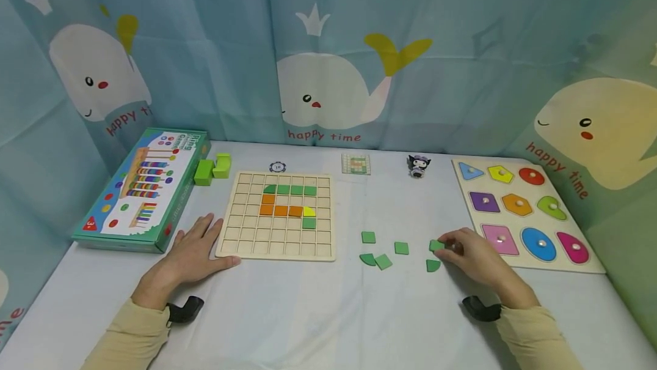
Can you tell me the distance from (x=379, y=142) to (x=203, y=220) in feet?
1.487

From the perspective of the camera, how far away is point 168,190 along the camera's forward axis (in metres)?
0.553

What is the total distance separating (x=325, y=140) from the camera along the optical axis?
71.8 cm

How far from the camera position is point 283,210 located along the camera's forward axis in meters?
0.605

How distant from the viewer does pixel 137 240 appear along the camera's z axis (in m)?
0.487

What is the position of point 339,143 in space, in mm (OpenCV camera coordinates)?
(28, -115, 723)

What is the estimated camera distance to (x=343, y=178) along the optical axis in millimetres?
680

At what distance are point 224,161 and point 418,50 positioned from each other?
477mm

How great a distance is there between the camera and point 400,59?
532 millimetres

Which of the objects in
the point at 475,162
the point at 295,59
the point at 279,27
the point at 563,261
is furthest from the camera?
the point at 475,162

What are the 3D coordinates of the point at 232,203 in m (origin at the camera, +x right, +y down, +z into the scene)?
(-0.202, 0.042, 0.603)

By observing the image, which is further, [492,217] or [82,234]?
[492,217]

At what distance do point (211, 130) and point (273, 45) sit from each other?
297mm

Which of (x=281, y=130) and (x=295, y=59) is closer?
(x=295, y=59)

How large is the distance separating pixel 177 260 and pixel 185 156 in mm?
281

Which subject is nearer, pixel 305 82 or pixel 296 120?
pixel 305 82

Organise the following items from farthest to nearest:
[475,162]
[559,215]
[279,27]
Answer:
[475,162]
[559,215]
[279,27]

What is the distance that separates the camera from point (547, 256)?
0.594 m

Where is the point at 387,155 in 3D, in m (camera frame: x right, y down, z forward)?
(0.151, -0.085, 0.749)

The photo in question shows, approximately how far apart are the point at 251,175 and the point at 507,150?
67.6 cm

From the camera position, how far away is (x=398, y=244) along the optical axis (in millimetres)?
586

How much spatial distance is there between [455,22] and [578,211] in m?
0.531

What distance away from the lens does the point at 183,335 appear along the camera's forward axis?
0.447 meters
